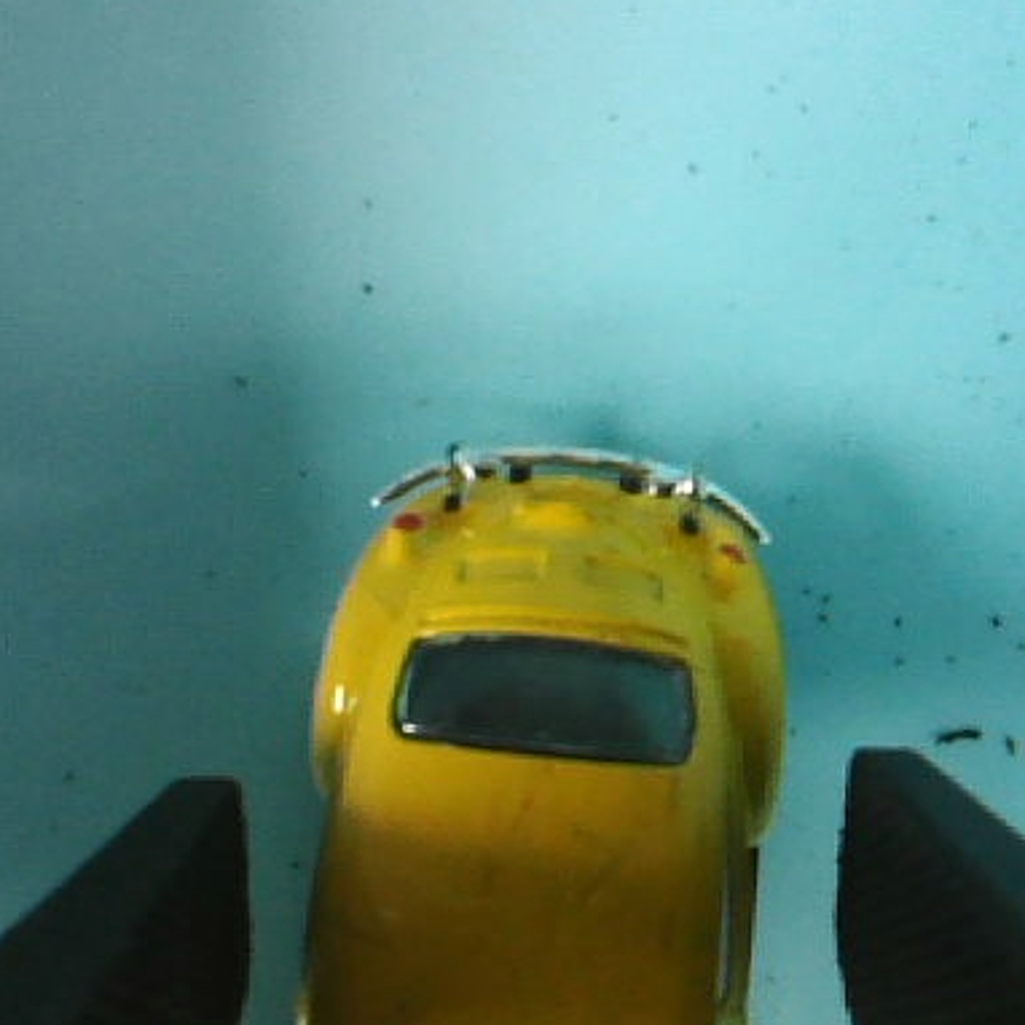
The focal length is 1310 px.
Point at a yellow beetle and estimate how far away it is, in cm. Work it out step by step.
Pixel: (551, 690)
Edges: (329, 825), (755, 847)
Size in the image = √((755 − 329)² + (847 − 825)²) = 427 px
True size ≈ 3.7 cm
Distance from the camera = focal length × true size ÷ size in the image = 1310 × 3.7 ÷ 427 = 11.4 cm
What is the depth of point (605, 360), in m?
0.152
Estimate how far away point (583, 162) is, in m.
0.153
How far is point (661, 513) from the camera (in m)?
0.126
